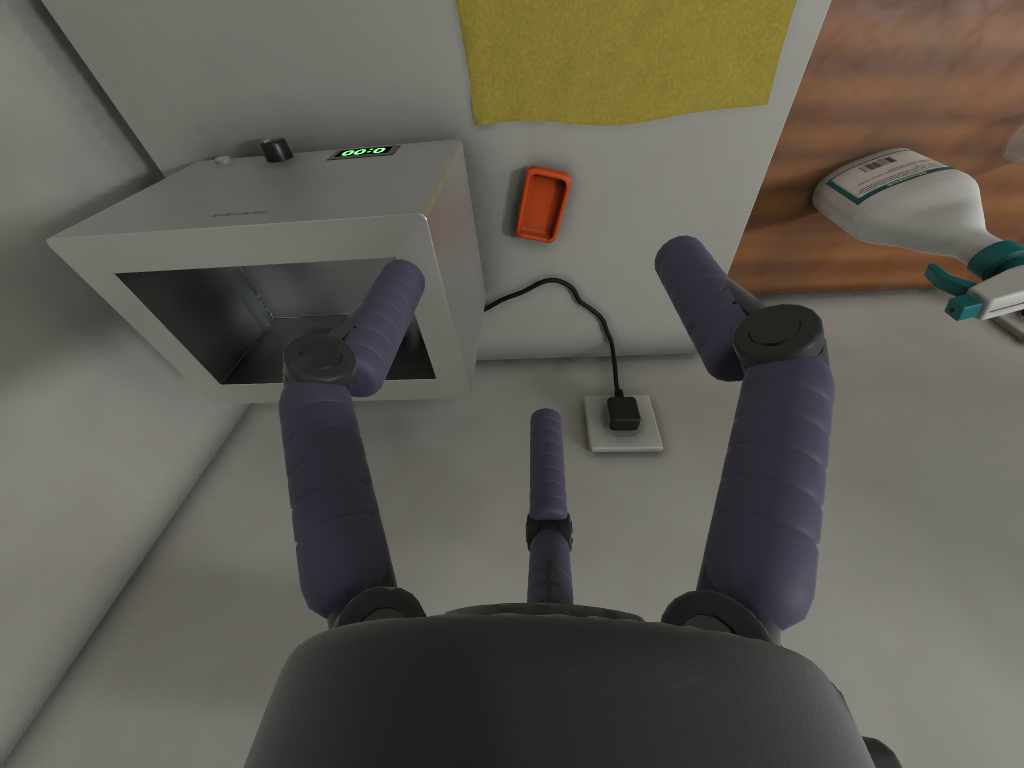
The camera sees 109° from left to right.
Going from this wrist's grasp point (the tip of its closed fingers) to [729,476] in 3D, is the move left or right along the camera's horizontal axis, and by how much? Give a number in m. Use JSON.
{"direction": "right", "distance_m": 0.026}

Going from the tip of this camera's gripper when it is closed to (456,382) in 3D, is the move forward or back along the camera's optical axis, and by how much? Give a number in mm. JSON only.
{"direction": "forward", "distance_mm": 212}

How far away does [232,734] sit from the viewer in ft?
0.964

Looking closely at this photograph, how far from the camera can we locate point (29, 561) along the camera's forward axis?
0.311 m

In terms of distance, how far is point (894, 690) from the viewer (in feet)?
0.919

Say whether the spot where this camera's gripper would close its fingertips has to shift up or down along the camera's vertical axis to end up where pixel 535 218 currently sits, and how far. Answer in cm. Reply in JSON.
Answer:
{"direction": "up", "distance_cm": 16.4}

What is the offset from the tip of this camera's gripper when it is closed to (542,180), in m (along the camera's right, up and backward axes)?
(0.021, 0.190, -0.244)

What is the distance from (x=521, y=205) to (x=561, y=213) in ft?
0.140

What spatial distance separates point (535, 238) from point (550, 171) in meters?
0.067

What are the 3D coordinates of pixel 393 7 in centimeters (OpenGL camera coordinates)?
(-9.3, 29.7, -29.1)

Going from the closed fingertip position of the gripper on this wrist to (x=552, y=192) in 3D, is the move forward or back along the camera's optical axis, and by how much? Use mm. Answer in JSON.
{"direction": "forward", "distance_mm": 252}

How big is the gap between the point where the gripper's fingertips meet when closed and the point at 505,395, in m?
0.390

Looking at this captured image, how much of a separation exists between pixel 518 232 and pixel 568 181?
0.071 m

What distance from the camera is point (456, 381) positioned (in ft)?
1.115

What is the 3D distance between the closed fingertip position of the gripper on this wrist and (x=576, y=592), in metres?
0.303

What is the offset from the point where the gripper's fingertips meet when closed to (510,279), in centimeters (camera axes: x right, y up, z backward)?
(-1.2, 11.6, -33.4)

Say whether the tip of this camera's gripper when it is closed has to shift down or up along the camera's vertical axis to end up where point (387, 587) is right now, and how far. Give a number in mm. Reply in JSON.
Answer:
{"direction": "down", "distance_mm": 47}

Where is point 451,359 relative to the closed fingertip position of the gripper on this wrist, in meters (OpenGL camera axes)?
(-0.062, 0.006, -0.191)

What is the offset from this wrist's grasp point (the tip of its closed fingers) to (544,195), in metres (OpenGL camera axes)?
(0.024, 0.180, -0.254)

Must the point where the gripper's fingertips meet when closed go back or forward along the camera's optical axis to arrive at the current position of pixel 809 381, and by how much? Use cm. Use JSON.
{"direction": "back", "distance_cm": 6.7}
